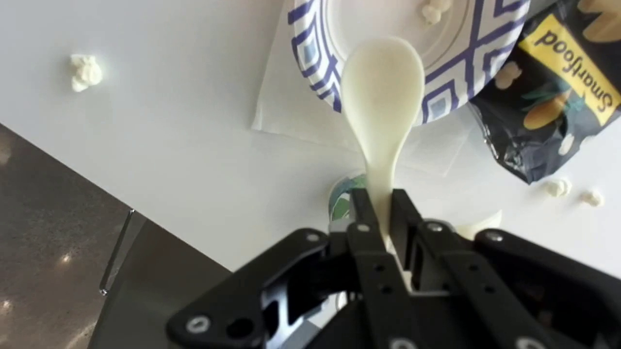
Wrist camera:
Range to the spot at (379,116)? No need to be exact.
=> Judging by eye, the spot at (379,116) is 0.16 m from the camera.
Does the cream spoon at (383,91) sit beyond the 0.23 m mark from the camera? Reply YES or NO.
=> NO.
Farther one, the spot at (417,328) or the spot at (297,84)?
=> As for the spot at (417,328) and the spot at (297,84), the farther away is the spot at (297,84).
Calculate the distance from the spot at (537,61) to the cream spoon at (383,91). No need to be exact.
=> In the real scene, the spot at (537,61) and the cream spoon at (383,91) are separated by 0.15 m, point to point.
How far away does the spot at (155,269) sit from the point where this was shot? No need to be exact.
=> The z-distance from the camera to the spot at (155,269) is 0.80 m.
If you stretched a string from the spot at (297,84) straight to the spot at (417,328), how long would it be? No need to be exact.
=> The Euclidean distance from the spot at (297,84) to the spot at (417,328) measures 0.22 m.
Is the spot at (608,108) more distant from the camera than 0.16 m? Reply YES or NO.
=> YES.
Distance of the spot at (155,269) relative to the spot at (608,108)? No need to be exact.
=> Measured in 3D, the distance from the spot at (608,108) to the spot at (155,269) is 0.82 m.
